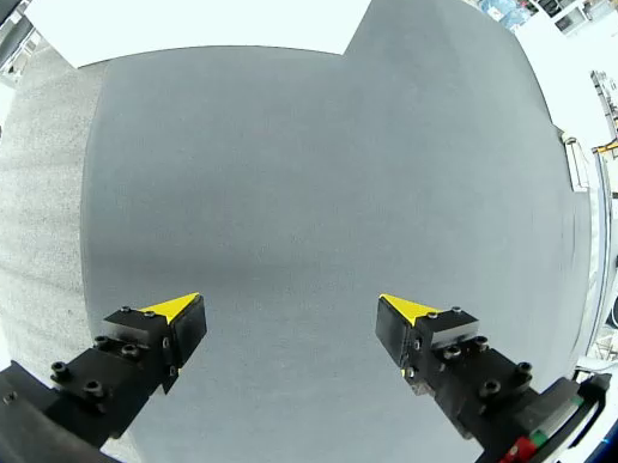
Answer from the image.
Would you say point (428,254) or point (208,298) is farther from the camera? point (428,254)
Depth estimate for point (131,274), please. Use inches. approx. 8.3in
Checking: how far is point (326,17) from point (199,48), in inches? approx. 6.1in
camera to point (273,370) distance pls
Use inches. approx. 9.3in
Depth check: is point (326,17) in front of point (199,48) from the camera's point of view? yes
